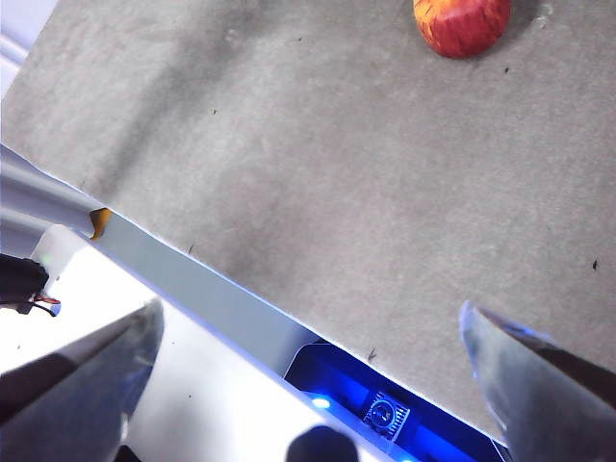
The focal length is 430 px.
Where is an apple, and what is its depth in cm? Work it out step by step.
Position in the image: (458, 28)
Edges: (420, 28), (503, 28)
Size in the image = 503 - 420 = 83 px
Actual size ≈ 6.2 cm
Depth = focal length · actual size / size in the image = 430 · 6.2 / 83 = 32.1 cm
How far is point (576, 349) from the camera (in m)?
0.27
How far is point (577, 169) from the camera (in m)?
0.30
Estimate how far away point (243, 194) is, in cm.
43.4
